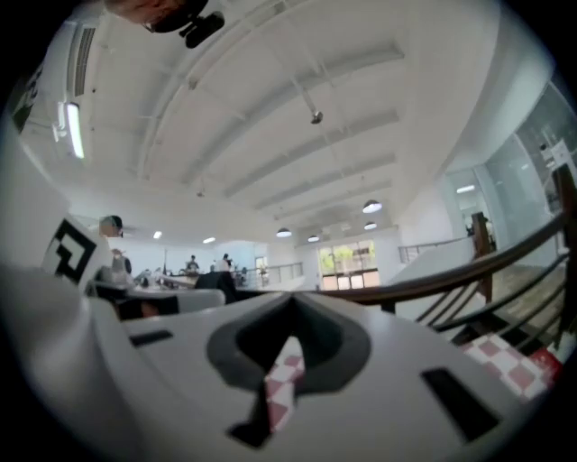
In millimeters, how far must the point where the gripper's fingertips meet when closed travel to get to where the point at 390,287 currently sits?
509

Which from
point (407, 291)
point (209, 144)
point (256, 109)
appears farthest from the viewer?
point (209, 144)

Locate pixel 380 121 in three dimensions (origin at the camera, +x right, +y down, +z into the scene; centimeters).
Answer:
(190.3, -228.9, 215.7)

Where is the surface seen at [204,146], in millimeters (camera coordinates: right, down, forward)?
(-1859, -1731, 2346)

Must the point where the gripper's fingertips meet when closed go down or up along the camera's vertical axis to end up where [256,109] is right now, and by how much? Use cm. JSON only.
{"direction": "up", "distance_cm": 211.6}

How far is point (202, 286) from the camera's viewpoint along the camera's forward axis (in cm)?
65.4

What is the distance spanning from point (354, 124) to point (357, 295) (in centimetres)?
329.6

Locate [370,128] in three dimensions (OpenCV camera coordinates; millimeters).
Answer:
(1704, -2128, 2278)

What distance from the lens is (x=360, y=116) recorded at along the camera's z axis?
2135 mm

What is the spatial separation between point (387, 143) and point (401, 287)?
3.871 meters

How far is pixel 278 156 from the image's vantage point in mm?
3200

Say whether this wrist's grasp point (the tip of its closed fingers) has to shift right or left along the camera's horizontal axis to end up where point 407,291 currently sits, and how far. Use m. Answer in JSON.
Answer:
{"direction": "right", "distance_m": 0.417}

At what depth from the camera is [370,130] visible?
238.2cm

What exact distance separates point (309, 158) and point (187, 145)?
2865mm

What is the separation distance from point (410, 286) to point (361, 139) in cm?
347.7

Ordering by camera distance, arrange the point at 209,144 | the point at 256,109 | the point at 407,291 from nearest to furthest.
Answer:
the point at 407,291 < the point at 256,109 < the point at 209,144

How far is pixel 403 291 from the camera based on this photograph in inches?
14.66

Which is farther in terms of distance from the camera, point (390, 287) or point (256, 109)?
point (256, 109)

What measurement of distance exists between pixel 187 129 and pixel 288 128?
199.0 cm

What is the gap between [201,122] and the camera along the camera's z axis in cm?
180.4

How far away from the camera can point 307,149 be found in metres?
2.946

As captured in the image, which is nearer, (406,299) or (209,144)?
(406,299)

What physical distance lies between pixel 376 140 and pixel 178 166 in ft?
15.903

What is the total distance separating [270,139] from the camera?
2.635 meters

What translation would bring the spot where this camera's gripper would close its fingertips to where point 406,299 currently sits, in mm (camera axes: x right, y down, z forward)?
(416, 202, 259)

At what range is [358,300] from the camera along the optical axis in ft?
1.474
